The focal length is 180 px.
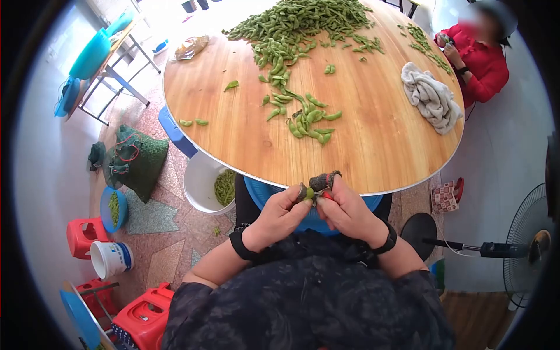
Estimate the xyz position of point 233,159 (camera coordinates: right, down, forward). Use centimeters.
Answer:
(-10.8, -3.4, 35.0)

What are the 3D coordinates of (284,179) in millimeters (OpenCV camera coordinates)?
(-4, 5, 338)

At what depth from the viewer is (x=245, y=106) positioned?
37.2 centimetres

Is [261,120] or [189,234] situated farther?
[189,234]

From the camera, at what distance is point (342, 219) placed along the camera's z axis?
0.25m

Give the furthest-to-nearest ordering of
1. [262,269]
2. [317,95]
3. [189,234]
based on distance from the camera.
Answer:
1. [189,234]
2. [317,95]
3. [262,269]

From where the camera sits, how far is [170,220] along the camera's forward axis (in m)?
1.08

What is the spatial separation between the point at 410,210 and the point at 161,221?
182.3 centimetres

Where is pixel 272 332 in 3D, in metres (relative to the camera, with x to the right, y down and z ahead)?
(-0.016, 0.179, 0.148)

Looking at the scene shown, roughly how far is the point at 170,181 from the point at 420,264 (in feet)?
4.78

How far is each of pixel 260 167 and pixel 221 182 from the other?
0.81 m

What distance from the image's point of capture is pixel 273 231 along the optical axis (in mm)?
265

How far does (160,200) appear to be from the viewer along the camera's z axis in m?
1.12

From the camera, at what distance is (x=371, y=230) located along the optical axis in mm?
250

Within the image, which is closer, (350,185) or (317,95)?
(350,185)

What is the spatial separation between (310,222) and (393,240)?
0.702 feet

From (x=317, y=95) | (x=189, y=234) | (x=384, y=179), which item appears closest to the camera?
(x=384, y=179)

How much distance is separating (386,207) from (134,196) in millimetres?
1757

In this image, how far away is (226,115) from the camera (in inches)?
14.55

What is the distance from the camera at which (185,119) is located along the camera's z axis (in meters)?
0.37

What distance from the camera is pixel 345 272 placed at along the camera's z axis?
0.754ft

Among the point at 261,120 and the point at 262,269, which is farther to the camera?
the point at 261,120

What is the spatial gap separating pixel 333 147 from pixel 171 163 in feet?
4.15
